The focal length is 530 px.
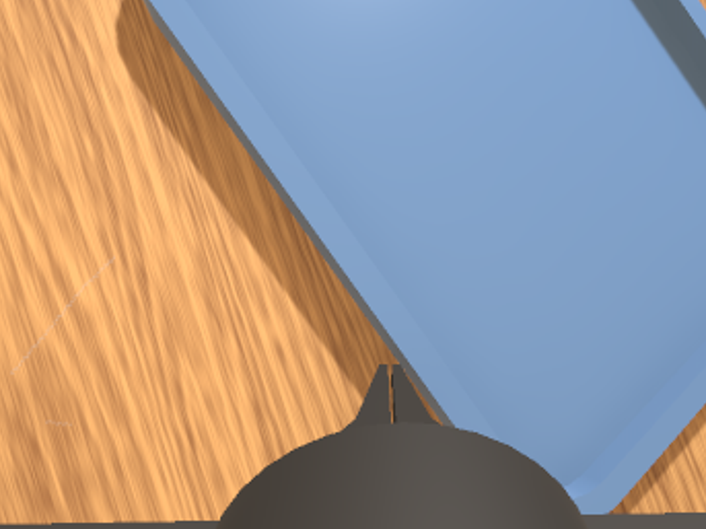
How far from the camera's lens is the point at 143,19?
14.9 centimetres

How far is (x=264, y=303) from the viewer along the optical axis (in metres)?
0.148

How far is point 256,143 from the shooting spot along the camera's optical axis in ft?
0.460

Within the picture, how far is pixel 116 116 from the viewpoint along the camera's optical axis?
14.5 cm

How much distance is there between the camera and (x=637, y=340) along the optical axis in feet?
0.554

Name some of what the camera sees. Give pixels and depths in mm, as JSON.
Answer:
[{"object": "tray", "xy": [497, 136], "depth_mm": 165}]

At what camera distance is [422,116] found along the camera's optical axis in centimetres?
16.1

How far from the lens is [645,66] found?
181mm

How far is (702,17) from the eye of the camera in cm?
17.9

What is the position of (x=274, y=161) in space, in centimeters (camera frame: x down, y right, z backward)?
(-2.8, -2.1, -14.1)

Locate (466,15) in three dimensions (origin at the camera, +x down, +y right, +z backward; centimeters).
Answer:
(-8.2, 3.7, -16.8)
